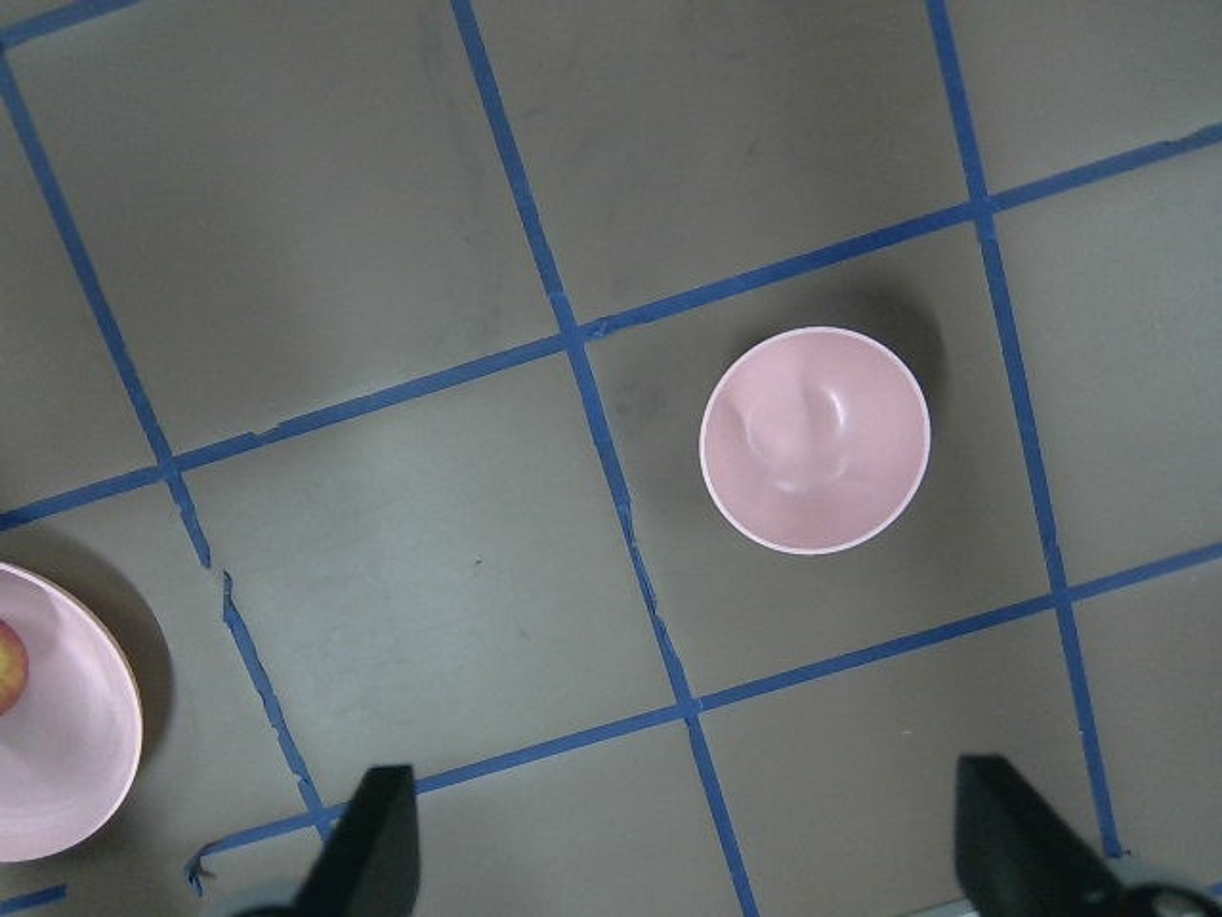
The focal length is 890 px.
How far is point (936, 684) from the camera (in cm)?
55.2
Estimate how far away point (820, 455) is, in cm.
51.1
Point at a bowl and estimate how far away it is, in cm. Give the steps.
Pixel: (816, 419)
Opposite edges: (699, 440), (928, 440)
Apparent size = 928 - 699 = 229 px
Actual size ≈ 11.9 cm
Depth = focal length * actual size / apparent size = 890 * 11.9 / 229 = 46.2 cm
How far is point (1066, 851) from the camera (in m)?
0.11
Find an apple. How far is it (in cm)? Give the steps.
Pixel: (14, 660)
Opposite edges: (14, 631), (14, 703)
Apparent size = 703 - 631 = 72 px
Actual size ≈ 4.2 cm
Depth = focal length * actual size / apparent size = 890 * 4.2 / 72 = 51.9 cm
